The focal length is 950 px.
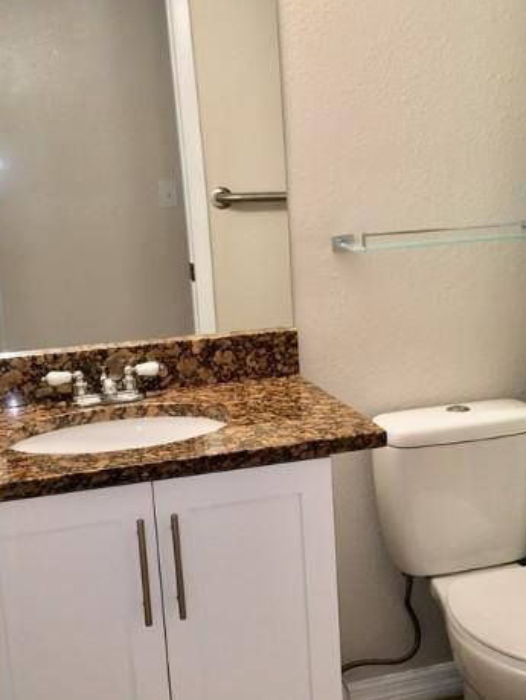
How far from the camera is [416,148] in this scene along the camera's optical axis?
2188mm

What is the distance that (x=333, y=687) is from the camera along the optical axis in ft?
5.69

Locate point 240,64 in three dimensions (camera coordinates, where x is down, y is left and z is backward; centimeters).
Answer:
(-60, 5, -206)

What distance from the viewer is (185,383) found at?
82.8 inches

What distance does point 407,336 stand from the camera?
226cm

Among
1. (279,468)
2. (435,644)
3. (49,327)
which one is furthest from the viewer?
(435,644)

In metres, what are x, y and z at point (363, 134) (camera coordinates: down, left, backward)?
(-0.48, -0.23, -2.15)

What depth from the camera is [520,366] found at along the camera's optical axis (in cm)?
235

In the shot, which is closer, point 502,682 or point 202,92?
point 502,682

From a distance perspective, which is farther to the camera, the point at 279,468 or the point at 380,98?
the point at 380,98

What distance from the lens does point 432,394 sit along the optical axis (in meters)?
2.29

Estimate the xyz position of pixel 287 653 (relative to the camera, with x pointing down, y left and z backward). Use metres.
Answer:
(0.55, -0.04, -1.69)

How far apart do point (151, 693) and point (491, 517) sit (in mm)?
907

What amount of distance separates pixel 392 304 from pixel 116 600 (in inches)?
39.0

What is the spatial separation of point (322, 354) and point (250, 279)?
24 cm

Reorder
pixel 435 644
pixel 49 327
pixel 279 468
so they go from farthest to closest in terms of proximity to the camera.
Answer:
1. pixel 435 644
2. pixel 49 327
3. pixel 279 468

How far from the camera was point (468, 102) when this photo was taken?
2211 mm

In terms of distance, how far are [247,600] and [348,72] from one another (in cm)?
116

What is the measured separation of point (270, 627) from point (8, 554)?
0.47m

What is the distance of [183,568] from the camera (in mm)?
1617

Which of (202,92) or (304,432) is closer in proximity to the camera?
(304,432)

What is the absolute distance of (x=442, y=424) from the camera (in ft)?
6.84

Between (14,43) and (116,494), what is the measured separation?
0.96 meters
